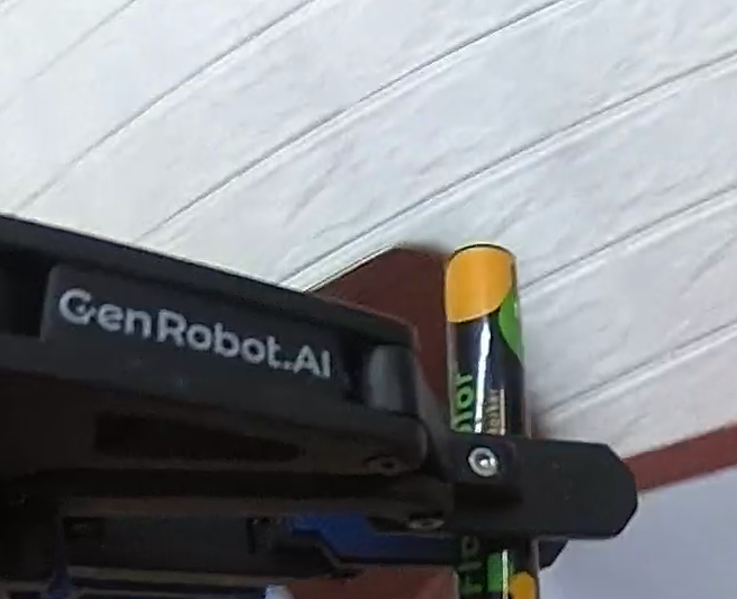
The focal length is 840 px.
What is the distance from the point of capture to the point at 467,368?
159 mm

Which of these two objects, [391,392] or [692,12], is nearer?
[391,392]

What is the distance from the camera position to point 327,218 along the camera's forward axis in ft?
1.677

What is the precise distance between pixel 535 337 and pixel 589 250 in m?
0.061

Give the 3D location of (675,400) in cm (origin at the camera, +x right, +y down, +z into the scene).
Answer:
(18.2, 5.7, 47.4)

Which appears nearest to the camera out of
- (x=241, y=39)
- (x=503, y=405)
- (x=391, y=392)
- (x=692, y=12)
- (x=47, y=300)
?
(x=47, y=300)

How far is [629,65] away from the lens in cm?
46.3

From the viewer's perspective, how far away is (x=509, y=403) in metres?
0.157

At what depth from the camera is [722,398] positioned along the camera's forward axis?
0.468 meters

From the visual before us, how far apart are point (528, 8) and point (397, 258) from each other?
0.168 metres

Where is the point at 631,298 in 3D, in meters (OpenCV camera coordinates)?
(0.153, -0.003, 0.475)

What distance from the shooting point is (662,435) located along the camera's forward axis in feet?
1.566

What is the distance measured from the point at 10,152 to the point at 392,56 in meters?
0.278

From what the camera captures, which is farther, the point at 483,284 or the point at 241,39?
the point at 241,39

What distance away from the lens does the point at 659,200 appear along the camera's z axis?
1.530 ft

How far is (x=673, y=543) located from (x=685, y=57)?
0.960ft

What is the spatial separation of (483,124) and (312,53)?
0.376 feet

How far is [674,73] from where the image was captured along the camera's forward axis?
0.457 metres

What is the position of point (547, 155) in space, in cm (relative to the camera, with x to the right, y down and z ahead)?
(10.1, -8.6, 47.8)

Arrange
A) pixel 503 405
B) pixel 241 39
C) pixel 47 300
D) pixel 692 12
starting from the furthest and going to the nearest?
pixel 241 39 > pixel 692 12 > pixel 503 405 > pixel 47 300

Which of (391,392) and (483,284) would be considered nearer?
(391,392)

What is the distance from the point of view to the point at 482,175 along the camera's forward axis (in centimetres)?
48.8

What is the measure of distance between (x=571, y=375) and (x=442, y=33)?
0.220 meters
